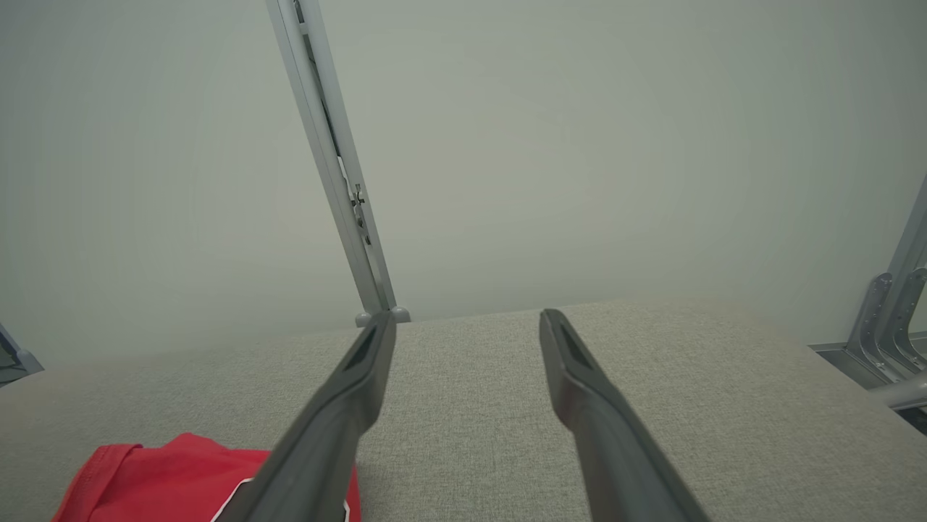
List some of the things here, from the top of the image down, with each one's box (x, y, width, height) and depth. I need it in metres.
- metal frame post: [267, 0, 143, 326], 0.573 m
- red cloth: [52, 433, 308, 89], 0.234 m

